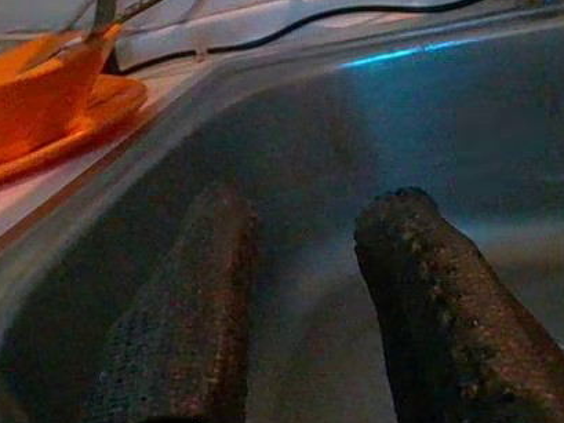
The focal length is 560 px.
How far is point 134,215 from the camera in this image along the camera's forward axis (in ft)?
0.940

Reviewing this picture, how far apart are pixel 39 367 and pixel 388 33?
0.317m

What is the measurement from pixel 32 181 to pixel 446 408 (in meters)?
0.315

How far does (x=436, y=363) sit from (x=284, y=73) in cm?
35.3

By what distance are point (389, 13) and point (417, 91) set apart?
0.095 meters

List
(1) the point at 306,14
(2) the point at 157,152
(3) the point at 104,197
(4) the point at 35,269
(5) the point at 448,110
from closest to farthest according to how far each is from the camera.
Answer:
(4) the point at 35,269 → (3) the point at 104,197 → (2) the point at 157,152 → (5) the point at 448,110 → (1) the point at 306,14

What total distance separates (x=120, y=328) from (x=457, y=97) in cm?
35.2

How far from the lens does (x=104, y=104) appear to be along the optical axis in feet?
1.287

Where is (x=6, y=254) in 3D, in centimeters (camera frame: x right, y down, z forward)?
(-12.0, 1.8, 23.8)

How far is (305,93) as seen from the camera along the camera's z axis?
0.392m

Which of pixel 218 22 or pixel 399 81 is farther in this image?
pixel 218 22

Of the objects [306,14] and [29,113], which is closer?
[29,113]

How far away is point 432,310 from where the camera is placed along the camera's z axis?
70mm

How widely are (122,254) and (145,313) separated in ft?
0.696

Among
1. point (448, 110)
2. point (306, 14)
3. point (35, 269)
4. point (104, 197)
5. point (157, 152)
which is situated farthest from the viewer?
point (306, 14)

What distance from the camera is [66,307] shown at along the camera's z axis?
0.228 metres

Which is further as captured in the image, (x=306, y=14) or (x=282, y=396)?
(x=306, y=14)

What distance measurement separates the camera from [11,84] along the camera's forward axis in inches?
12.18

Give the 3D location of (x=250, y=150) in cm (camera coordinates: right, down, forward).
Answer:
(-2.2, -4.2, 37.9)

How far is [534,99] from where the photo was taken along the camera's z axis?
1.188ft

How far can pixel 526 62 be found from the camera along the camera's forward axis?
13.97 inches

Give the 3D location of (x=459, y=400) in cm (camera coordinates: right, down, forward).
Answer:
(2.0, 2.1, 6.3)

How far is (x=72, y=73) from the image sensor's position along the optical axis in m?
0.339
